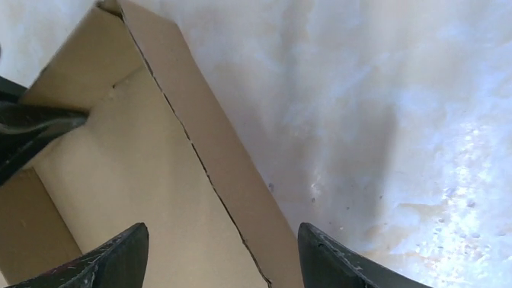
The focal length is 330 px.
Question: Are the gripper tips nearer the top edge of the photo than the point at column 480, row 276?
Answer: yes

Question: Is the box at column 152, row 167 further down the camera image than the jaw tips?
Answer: no

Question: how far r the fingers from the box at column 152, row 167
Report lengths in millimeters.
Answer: 104

